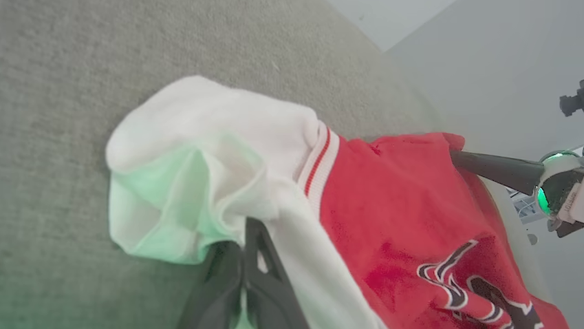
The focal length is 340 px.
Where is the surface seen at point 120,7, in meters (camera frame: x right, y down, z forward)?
(-0.060, -0.056, 0.112)

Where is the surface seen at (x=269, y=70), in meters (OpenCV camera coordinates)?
(-0.011, -0.045, 0.163)

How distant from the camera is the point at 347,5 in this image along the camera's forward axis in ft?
1.840

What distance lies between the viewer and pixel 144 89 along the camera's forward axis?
10.4cm

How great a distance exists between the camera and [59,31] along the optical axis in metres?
0.092

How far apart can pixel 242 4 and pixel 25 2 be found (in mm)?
103

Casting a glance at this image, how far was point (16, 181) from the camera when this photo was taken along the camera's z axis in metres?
0.069

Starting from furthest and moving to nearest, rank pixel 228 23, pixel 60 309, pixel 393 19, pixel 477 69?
1. pixel 477 69
2. pixel 393 19
3. pixel 228 23
4. pixel 60 309

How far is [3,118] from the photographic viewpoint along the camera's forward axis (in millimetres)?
72

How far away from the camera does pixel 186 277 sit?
0.089 metres

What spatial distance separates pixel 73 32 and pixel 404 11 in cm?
59.3

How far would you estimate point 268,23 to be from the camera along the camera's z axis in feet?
0.597

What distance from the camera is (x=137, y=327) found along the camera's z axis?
0.250 feet

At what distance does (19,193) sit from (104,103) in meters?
0.035

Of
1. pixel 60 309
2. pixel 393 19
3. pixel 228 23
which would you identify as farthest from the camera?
pixel 393 19

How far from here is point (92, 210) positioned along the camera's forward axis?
0.079 metres

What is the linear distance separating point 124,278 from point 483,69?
0.880 meters

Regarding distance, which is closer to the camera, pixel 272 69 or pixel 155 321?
pixel 155 321

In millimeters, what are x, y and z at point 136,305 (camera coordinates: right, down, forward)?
(-38, 35, 78)

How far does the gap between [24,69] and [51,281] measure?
2.20 inches

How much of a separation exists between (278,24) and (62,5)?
4.61 inches

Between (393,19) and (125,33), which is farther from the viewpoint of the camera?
(393,19)

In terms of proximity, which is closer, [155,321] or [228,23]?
[155,321]
